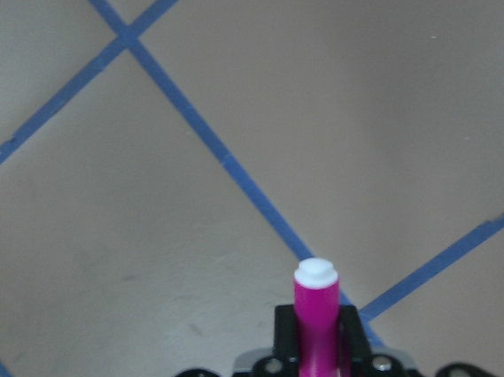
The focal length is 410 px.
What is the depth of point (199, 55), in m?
0.263
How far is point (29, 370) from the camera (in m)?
0.302
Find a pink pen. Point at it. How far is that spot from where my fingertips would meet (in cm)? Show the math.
Where the fingertips would meet: at (315, 331), depth ≈ 16.0 cm
Pink pen: at (315, 275), depth ≈ 14.1 cm
Ahead = object depth − fingertip depth = 14.1 − 16.0 = -1.9 cm
Right of the fingertips ≈ -0.1 cm
Down from the fingertips ≈ -2.6 cm
Straight-line distance = √(ahead² + right² + down²) = √((-1.9)² + (-0.1)² + (-2.6)²) = 3.2 cm
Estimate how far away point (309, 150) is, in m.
0.261
